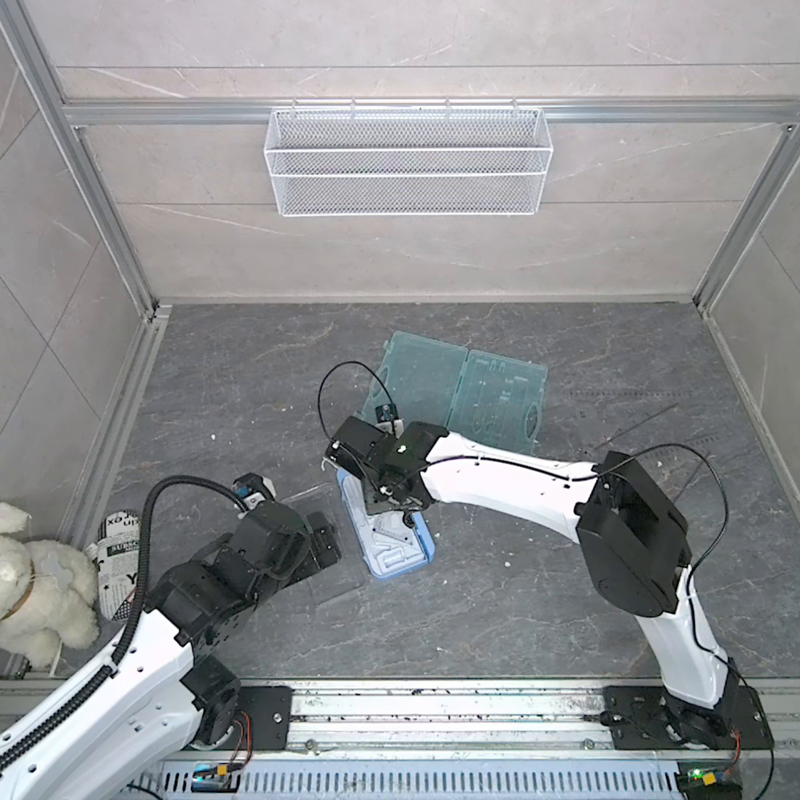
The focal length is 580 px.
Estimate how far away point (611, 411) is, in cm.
105.8
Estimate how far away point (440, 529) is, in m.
0.918
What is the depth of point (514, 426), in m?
1.026
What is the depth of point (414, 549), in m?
0.883
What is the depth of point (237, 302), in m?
1.245
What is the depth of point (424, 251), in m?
1.172
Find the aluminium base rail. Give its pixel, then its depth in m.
(330, 719), 0.765 m
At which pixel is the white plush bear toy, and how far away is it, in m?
(46, 599), 0.762 m
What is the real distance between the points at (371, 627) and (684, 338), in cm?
81.8
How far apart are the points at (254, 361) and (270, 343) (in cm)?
5.1
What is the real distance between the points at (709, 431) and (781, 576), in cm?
25.5
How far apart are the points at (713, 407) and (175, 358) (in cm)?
102.3
